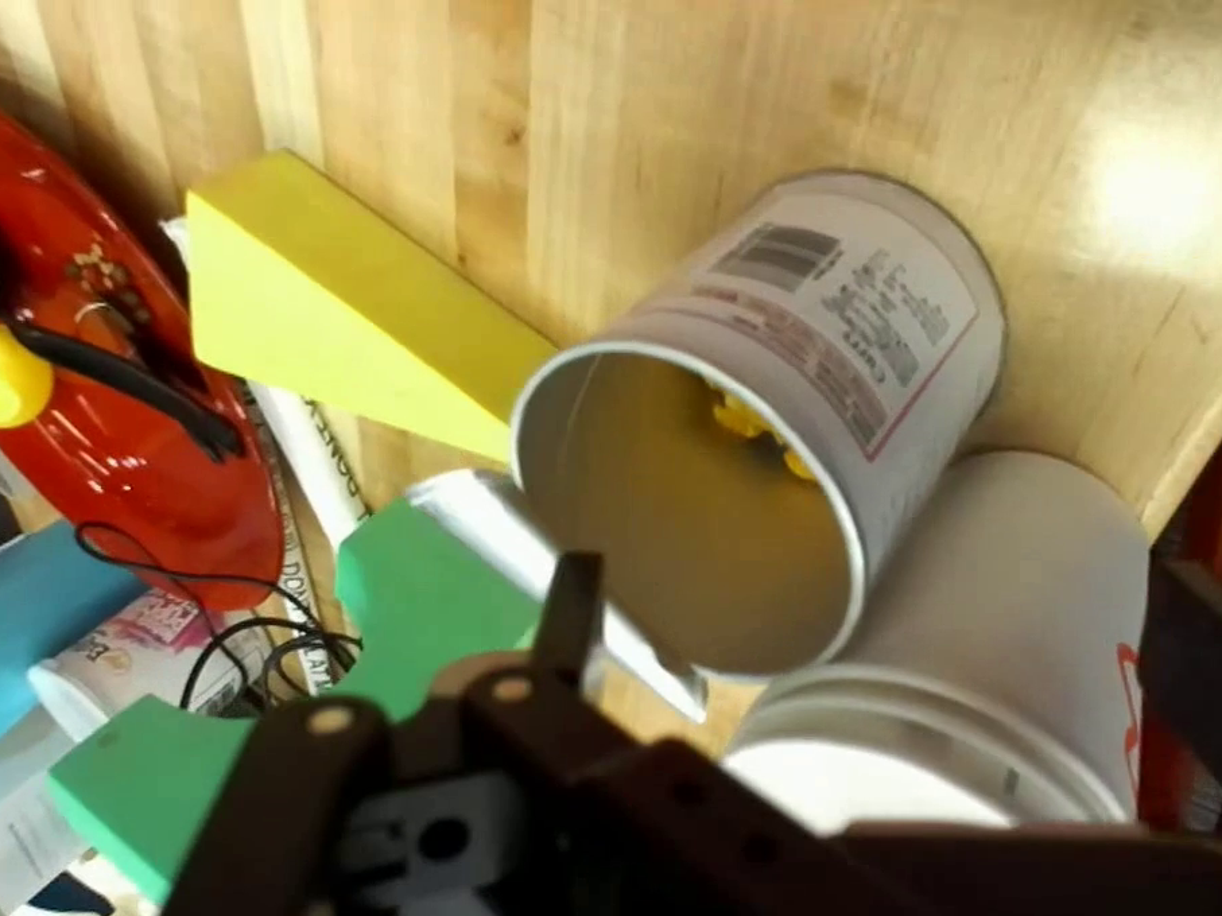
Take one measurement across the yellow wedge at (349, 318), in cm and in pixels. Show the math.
Actual span ≈ 6.1 cm
Edge pixels: (313, 400), (392, 226)
Apparent span = √((392 − 313)² + (400 − 226)²) = 191 px
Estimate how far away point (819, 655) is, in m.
0.177
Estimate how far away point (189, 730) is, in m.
0.303
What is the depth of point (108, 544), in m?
0.510
